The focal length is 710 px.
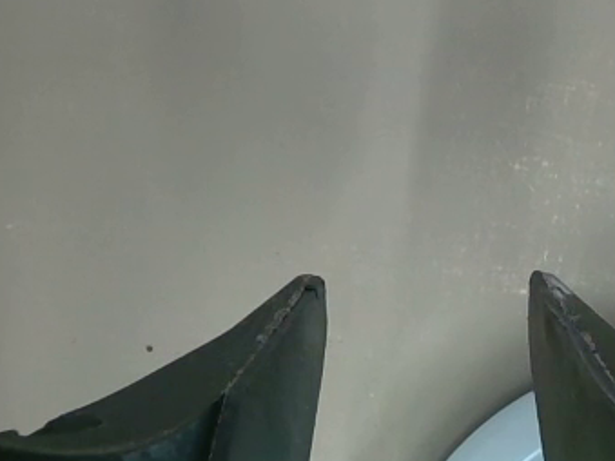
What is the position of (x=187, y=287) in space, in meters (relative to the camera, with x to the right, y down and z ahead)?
(-0.036, 0.017, 0.228)

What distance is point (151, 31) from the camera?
0.203 m

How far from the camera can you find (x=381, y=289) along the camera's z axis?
0.229m

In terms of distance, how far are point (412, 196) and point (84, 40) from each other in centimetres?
10.3

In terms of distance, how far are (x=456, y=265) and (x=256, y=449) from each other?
143 mm

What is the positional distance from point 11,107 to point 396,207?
0.371ft

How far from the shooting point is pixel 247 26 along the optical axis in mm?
202

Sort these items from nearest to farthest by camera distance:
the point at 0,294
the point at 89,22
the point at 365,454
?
1. the point at 89,22
2. the point at 0,294
3. the point at 365,454

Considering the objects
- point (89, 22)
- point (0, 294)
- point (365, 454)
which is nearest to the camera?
point (89, 22)

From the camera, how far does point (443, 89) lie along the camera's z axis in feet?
0.681

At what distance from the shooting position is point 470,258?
22.6cm

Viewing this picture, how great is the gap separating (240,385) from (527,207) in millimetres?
154

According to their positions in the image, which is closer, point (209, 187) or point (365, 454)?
point (209, 187)

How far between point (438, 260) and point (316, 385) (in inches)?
3.83

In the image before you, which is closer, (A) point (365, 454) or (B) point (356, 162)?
(B) point (356, 162)

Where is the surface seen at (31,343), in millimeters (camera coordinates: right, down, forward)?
(-83, 34, 234)

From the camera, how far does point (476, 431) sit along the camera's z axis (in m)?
0.241

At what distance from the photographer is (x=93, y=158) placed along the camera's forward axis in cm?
21.5

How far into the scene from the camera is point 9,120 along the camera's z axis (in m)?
0.211

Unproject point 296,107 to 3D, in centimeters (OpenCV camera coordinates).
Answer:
(-0.3, -3.6, 21.0)

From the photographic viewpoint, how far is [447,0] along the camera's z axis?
19.9cm

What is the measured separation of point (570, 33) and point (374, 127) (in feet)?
0.216

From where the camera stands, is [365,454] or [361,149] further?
[365,454]
